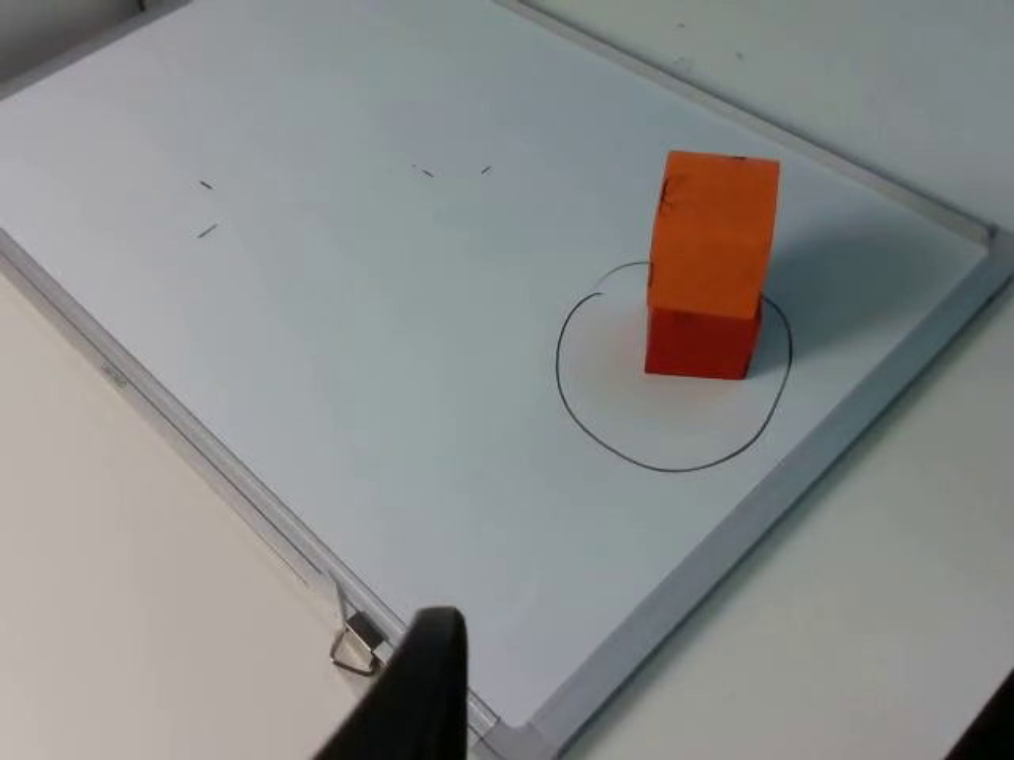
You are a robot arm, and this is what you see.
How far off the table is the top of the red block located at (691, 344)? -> 0.05 m
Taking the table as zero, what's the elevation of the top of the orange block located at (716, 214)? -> 0.11 m
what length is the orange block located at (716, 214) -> 0.11 m
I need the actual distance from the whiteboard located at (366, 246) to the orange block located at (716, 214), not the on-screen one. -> 0.23 m
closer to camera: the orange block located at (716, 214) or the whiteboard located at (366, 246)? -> The orange block
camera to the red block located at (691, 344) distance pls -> 0.46 m
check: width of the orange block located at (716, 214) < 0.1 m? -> Yes
